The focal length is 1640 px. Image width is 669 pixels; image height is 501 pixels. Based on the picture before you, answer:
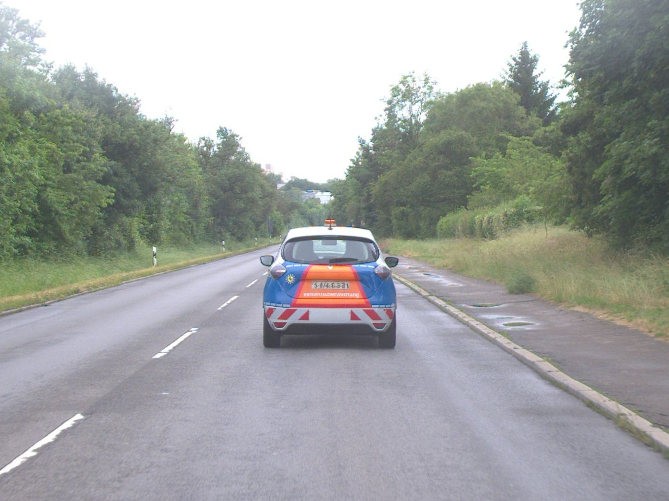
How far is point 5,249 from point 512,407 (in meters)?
39.9

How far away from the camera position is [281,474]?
33.5ft

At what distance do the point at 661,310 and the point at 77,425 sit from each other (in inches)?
569

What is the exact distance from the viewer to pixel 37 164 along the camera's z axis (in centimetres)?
5288

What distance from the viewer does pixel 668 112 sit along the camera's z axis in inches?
1369

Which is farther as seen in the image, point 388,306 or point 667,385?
point 388,306

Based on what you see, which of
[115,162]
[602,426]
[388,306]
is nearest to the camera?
[602,426]

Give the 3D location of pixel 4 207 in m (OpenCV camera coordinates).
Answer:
(-10.30, -1.35, 51.15)

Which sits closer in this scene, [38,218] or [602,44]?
[602,44]

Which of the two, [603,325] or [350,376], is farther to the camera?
[603,325]

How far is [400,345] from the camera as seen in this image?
784 inches

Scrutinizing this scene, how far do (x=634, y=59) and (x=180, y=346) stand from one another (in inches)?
715

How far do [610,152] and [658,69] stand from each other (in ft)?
28.7

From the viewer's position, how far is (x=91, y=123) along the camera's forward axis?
206 feet

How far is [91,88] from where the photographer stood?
74593mm

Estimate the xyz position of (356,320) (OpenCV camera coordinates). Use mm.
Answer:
(264, 845, 19786)

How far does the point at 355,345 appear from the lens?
20.9 meters

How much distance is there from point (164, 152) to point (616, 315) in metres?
51.7

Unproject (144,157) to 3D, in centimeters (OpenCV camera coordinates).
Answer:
(-873, -425, 7509)

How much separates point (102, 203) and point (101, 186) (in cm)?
71

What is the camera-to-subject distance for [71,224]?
60.9 metres

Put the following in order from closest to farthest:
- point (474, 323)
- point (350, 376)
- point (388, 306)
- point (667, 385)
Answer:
point (667, 385) < point (350, 376) < point (388, 306) < point (474, 323)

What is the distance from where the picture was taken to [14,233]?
2124 inches
